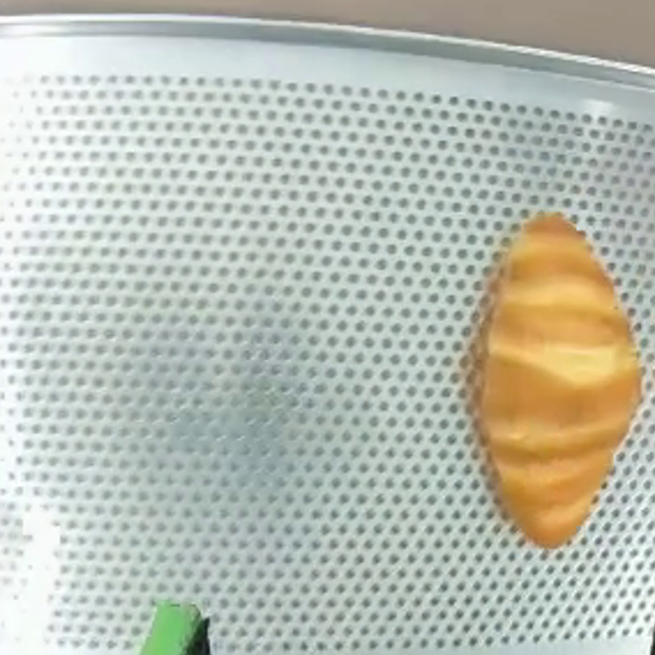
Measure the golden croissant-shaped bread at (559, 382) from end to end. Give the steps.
Physical size ≈ 14.1 cm
Edges: (551, 545), (568, 223)
Size in pixels = √((568 - 551)² + (545 - 223)²) = 322 px
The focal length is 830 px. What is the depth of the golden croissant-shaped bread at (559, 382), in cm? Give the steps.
Depth = focal length × physical size / size in pixels = 830 × 14.1 / 322 = 36.3 cm
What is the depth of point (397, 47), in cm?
35.3
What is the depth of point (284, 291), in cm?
35.6
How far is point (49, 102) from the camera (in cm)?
32.6
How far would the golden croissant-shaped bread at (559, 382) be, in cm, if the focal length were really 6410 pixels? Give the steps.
Depth = focal length × physical size / size in pixels = 6410 × 14.1 / 322 = 280.7 cm
